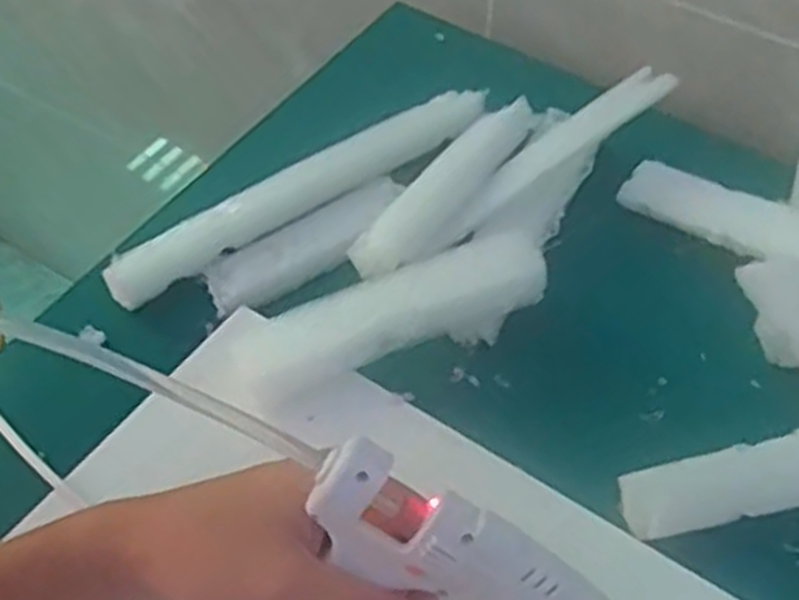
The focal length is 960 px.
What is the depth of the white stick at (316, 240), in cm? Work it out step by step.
Endpoints: (207, 289), (403, 189)
Real span ≈ 12.1 cm
Span in the image = √((403 − 207)² + (289 − 189)²) = 220 px
Depth = focal length × real span ÷ span in the image = 960 × 12.1 ÷ 220 = 52.8 cm
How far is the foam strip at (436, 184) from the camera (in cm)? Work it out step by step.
Endpoints: (529, 105), (362, 278)
Real span ≈ 13.3 cm
Span in the image = √((529 − 362)² + (278 − 105)²) = 240 px
Depth = focal length × real span ÷ span in the image = 960 × 13.3 ÷ 240 = 53.2 cm
